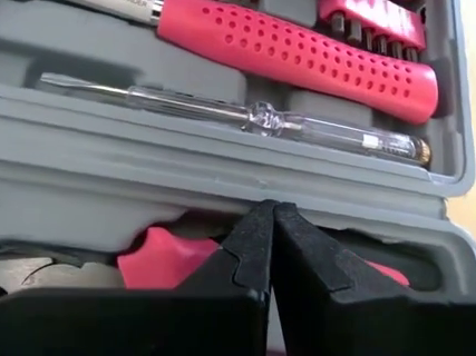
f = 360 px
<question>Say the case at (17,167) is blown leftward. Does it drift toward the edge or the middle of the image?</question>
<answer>the edge</answer>
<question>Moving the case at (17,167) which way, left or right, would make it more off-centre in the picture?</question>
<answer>left</answer>
